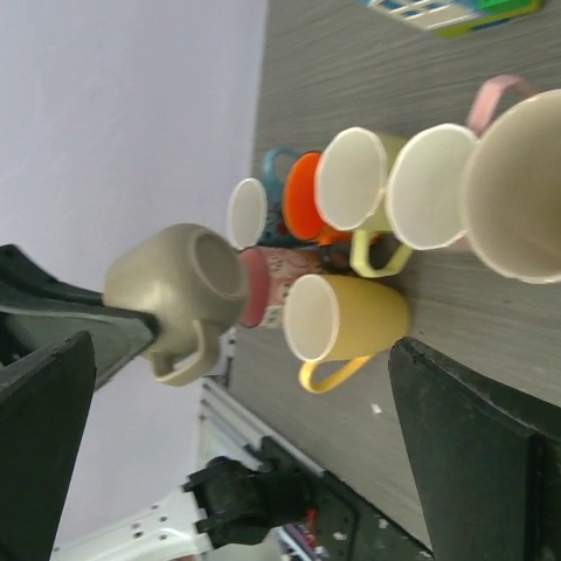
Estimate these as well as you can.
<question>If the picture were rotated 90 degrees clockwise, would the yellow cup near (348, 316) appear below or above the light blue cup near (255, 221)?</question>
<answer>below</answer>
<question>Would it be wrong to say the gripper is to the left of the yellow cup near (348, 316) in the wrist camera image?</question>
<answer>no</answer>
<question>If the photo is cropped starting at the lower edge, would the light blue cup near (255, 221) be removed before the yellow cup near (348, 316)?</question>
<answer>no</answer>
